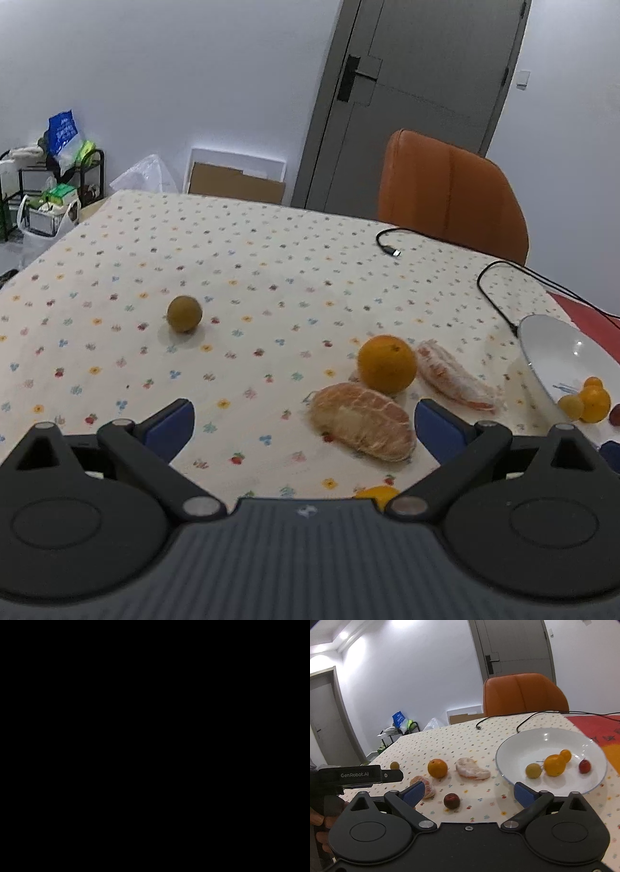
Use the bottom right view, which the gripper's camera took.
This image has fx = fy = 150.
[INFO] the small green-brown fruit at (394, 765) observed depth: 14 inches
[INFO] the dark red fruit at (452, 800) width estimate: 1 inch
[INFO] camera depth of the dark red fruit at (452, 800): 8 inches
